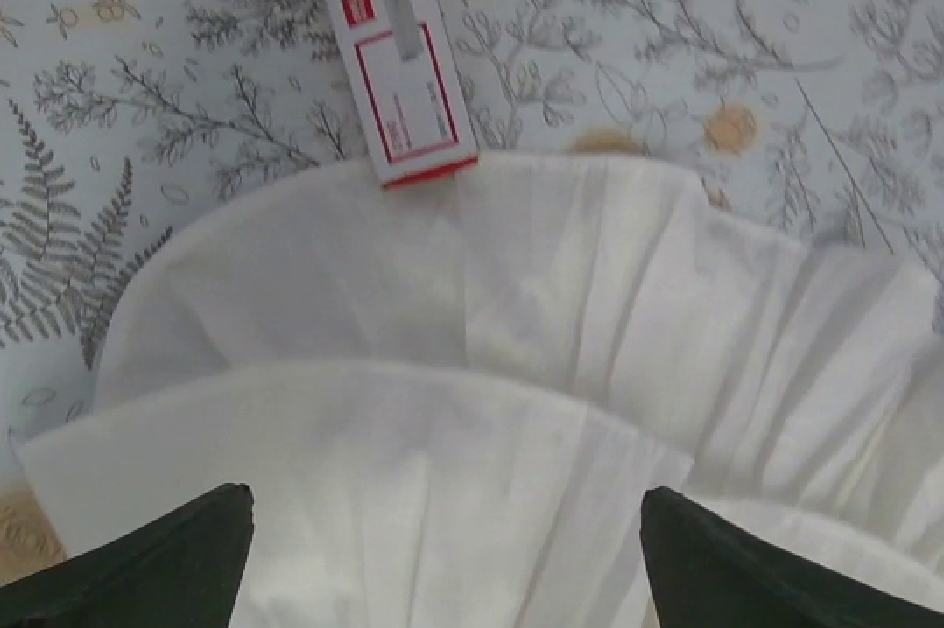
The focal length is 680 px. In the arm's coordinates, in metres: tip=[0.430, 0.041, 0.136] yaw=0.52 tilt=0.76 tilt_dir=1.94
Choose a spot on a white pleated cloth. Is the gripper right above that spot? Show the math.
White pleated cloth: pixel (473, 422)
Going straight down, the gripper lands at: (411, 435)
Gap right in the image ≈ 0.023 m
Gap up in the image ≈ 0.003 m
Image right, in the arm's axes = (cos(yaw), sin(yaw)) = (cos(0.52), sin(0.52)) = (0.868, 0.497)
Image up, in the arm's axes = (-sin(yaw), cos(yaw)) = (-0.497, 0.868)
Move = gap right × image right + gap up × image up = 0.023 × (0.868, 0.497) + 0.003 × (-0.497, 0.868) = (0.018, 0.014) m
New position = tip + move = (0.430, 0.041) + (0.018, 0.014) = (0.448, 0.055) m
Length of the move = √(0.018² + 0.014²) = 0.023 m
Lined up (within 0.02 m)? 0.023 ≥ 0.02, so no
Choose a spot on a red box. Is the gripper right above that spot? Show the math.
Red box: pixel (403, 90)
Going straight down, the gripper lands at: (411, 435)
Gap right in the image ≈ 0.000 m
Gap up in the image ≈ 0.120 m
Image right, in the arm's axes = (cos(yaw), sin(yaw)) = (cos(0.52), sin(0.52)) = (0.868, 0.497)
Image up, in the arm's axes = (-sin(yaw), cos(yaw)) = (-0.497, 0.868)
Move = gap right × image right + gap up × image up = 0.000 × (0.868, 0.497) + 0.120 × (-0.497, 0.868) = (-0.060, 0.104) m
New position = tip + move = (0.430, 0.041) + (-0.060, 0.104) = (0.370, 0.145) m
Length of the move = √((-0.060)² + 0.104²) = 0.120 m
Lined up (within 0.02 m)? 0.120 ≥ 0.02, so no
